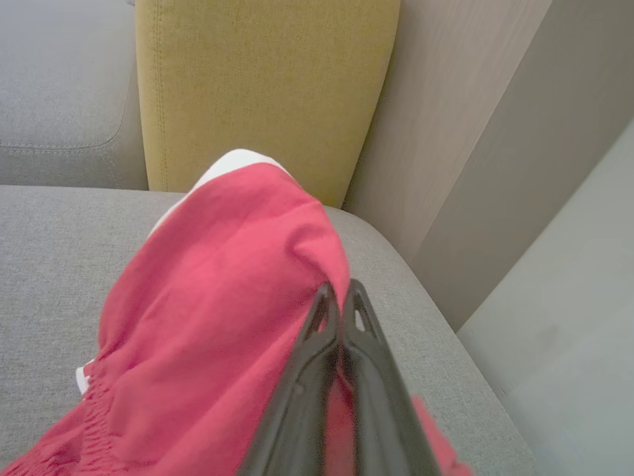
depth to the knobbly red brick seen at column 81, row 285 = Not found
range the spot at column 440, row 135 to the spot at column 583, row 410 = 16.9 in
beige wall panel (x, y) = column 475, row 133
